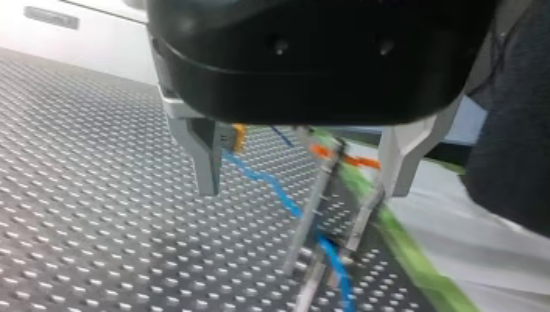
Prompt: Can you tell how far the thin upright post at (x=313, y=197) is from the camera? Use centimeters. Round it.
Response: The thin upright post at (x=313, y=197) sits about 19cm away.

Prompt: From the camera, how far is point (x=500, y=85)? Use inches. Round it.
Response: It's about 34in away.

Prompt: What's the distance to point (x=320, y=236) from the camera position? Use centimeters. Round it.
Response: Point (x=320, y=236) sits about 20cm away.

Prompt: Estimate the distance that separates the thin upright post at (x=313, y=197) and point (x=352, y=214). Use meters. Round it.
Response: Best guess: 0.37m.

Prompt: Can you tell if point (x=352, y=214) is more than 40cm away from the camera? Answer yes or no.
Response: Yes.

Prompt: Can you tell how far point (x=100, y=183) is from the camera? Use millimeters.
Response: Close to 435mm.

